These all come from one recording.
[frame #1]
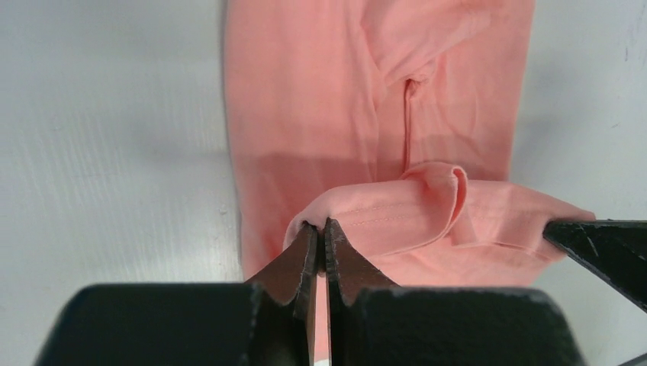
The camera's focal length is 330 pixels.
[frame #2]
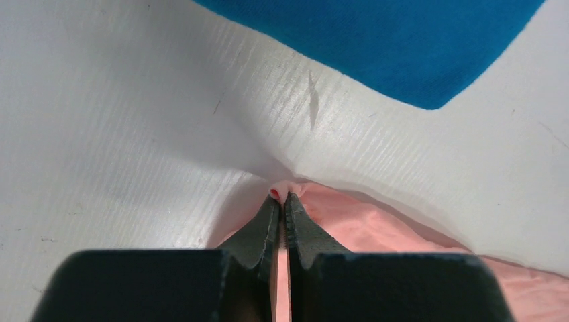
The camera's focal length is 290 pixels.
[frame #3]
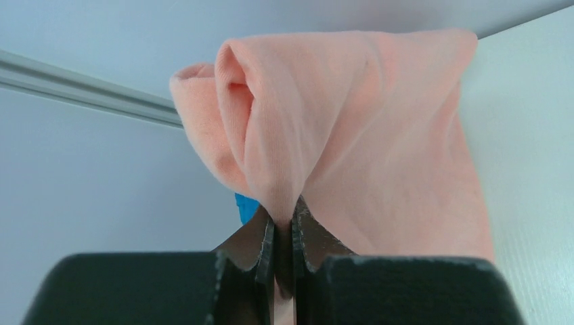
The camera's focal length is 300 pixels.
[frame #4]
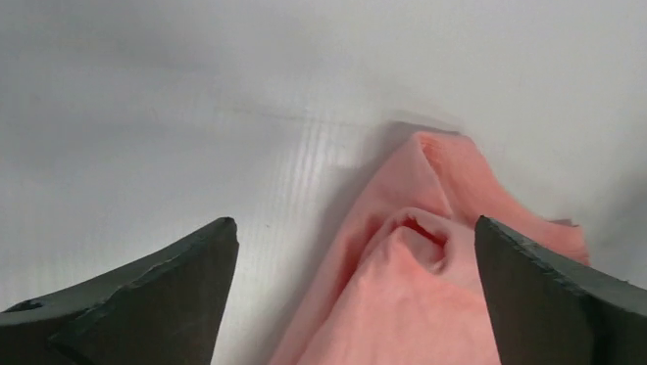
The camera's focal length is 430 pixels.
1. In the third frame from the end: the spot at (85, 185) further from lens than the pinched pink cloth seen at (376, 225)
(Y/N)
N
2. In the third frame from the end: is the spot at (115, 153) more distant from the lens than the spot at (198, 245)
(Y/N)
N
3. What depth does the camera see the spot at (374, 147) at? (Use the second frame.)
Maybe 0.167 metres.
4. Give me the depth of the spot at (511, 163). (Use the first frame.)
Maybe 0.291 metres.
